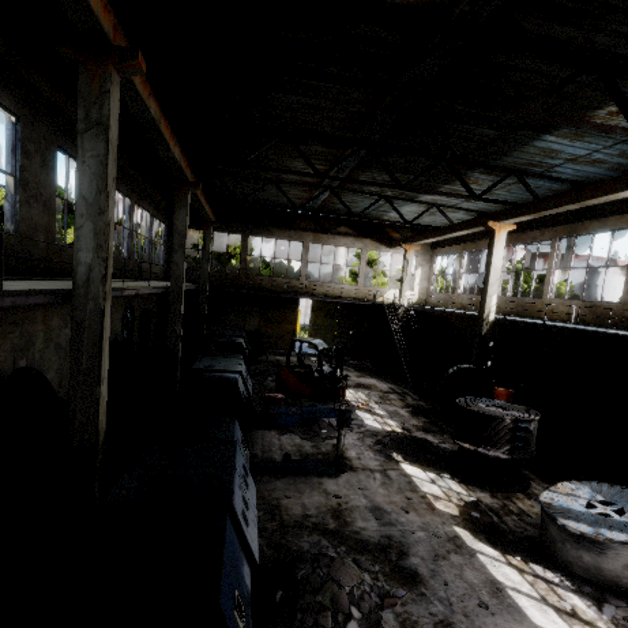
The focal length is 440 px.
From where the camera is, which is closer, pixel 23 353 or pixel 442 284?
pixel 23 353

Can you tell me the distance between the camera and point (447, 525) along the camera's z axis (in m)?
8.49

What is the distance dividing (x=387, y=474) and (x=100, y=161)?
9058 millimetres

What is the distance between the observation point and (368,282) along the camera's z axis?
2101 inches

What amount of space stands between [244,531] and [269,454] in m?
6.43

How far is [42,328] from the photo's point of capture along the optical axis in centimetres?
1177

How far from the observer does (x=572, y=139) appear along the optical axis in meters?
13.3

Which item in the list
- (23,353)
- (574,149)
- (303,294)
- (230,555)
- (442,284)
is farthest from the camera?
(442,284)

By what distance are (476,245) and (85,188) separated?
22.4m

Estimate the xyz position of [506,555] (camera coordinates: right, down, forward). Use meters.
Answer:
(3.49, 4.38, 7.62)

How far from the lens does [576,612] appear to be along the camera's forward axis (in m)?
6.26

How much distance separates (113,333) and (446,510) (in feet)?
48.5

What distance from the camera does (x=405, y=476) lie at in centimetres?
1074

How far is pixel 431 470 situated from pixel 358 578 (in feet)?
18.7

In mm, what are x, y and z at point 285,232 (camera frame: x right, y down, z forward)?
(-1919, -5438, 29732)

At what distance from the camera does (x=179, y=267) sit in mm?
15970

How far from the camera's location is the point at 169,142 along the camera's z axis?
1182cm

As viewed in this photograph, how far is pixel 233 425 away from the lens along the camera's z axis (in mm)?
8025

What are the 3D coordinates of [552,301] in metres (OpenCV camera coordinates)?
(10.08, -0.49, 18.41)

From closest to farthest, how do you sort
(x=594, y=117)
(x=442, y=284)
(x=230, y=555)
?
(x=230, y=555) < (x=594, y=117) < (x=442, y=284)

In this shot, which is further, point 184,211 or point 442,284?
point 442,284

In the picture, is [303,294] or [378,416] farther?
[303,294]

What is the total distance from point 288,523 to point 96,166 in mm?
6980
